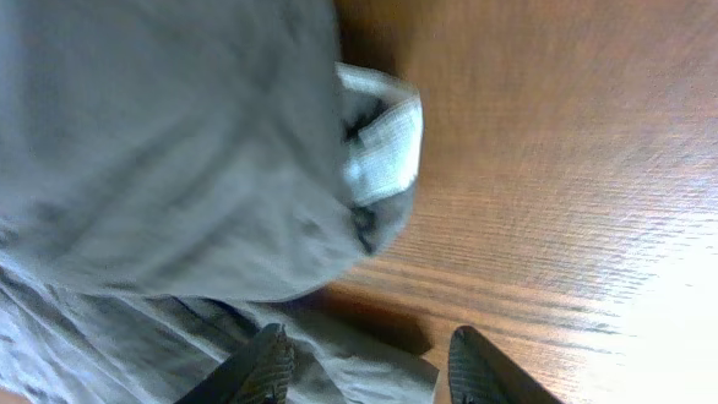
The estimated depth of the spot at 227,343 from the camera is twenty-five centimetres.
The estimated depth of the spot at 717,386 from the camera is fifteen centimetres.
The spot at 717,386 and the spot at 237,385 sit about nineteen centimetres from each other.
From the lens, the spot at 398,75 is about sixteen centimetres away.
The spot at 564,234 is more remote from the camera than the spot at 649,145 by two centimetres.
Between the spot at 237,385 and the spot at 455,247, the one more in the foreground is the spot at 237,385.
